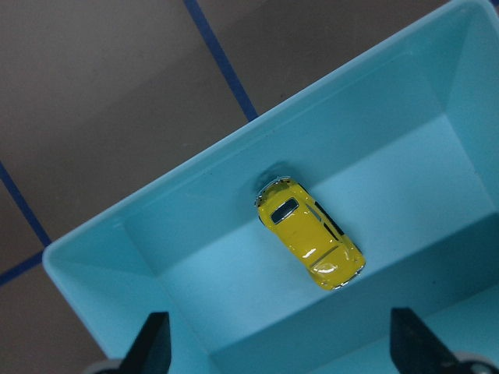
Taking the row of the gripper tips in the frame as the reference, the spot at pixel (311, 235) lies above it.
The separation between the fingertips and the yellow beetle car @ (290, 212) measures 132 mm.
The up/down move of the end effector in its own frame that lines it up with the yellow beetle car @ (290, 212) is 27 mm up.
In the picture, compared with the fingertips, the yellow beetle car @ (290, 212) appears higher.
